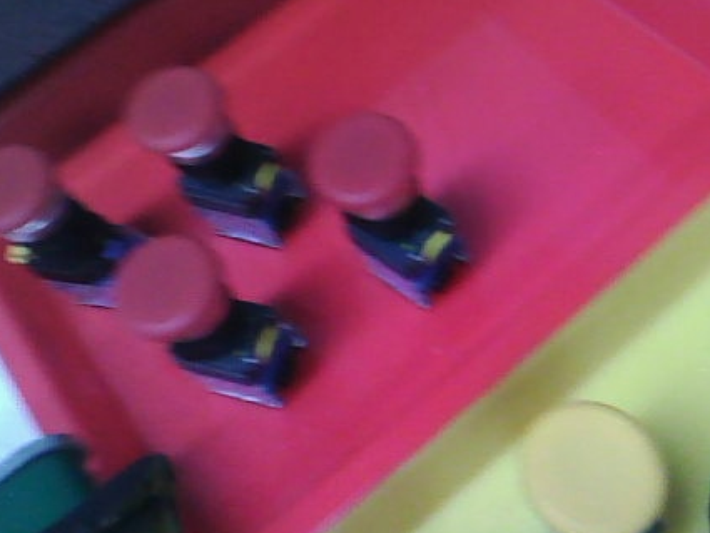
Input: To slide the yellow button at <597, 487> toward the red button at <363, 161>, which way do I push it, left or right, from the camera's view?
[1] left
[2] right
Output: [1]
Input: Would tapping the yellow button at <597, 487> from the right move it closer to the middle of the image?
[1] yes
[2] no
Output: [1]
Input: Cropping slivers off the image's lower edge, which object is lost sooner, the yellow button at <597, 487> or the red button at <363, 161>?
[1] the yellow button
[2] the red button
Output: [1]
